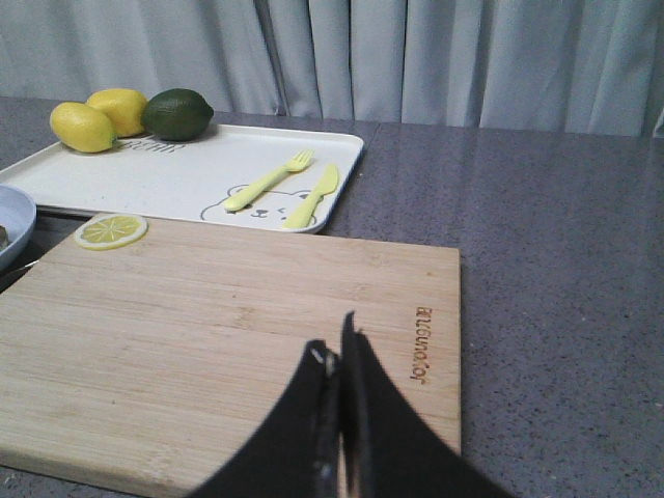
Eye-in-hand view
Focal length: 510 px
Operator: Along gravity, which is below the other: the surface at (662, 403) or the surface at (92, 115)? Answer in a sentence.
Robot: The surface at (662, 403) is lower.
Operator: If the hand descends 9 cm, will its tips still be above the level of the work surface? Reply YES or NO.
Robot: YES
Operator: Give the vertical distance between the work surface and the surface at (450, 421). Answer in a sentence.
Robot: It's 1.6 cm up.
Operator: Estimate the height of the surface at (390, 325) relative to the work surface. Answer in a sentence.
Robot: Its height is 1.6 cm.
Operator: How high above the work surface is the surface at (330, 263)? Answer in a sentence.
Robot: Its height is 1.6 cm.
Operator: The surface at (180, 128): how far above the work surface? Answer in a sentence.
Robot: It's 2.9 cm up.
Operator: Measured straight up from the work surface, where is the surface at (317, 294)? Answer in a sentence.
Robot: Its height is 1.5 cm.
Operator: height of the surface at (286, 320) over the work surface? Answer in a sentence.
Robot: It's 1.5 cm up.
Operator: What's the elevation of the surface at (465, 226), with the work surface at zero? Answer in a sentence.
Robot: Its height is 0.0 cm.
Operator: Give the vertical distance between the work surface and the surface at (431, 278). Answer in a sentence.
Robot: Its height is 1.7 cm.
